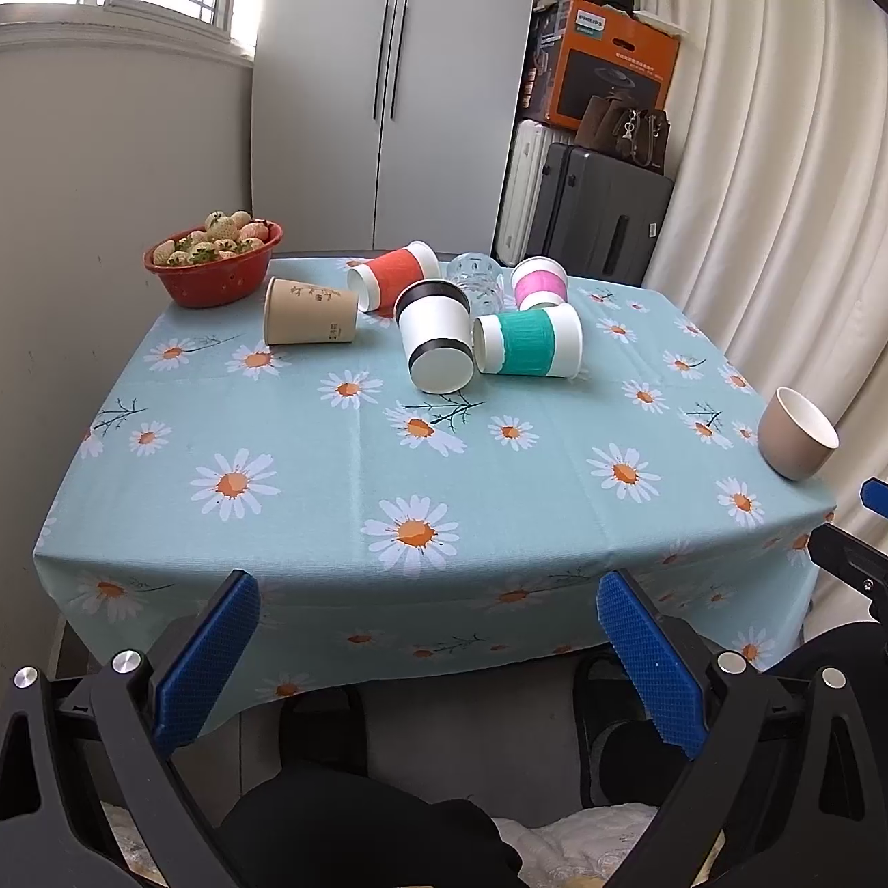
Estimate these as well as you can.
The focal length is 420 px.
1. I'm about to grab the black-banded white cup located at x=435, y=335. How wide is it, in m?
About 0.063 metres across.
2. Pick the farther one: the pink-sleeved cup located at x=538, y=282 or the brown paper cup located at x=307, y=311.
That would be the pink-sleeved cup.
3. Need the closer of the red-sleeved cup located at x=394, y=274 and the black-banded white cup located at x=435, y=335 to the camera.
Should be the black-banded white cup.
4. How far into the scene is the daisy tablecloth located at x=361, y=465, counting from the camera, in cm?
The camera is 30.3 centimetres from the daisy tablecloth located at x=361, y=465.
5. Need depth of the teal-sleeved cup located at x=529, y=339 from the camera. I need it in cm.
Somewhere near 36.2 centimetres.
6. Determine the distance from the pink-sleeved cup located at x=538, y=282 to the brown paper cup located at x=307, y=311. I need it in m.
Somewhere around 0.259 metres.
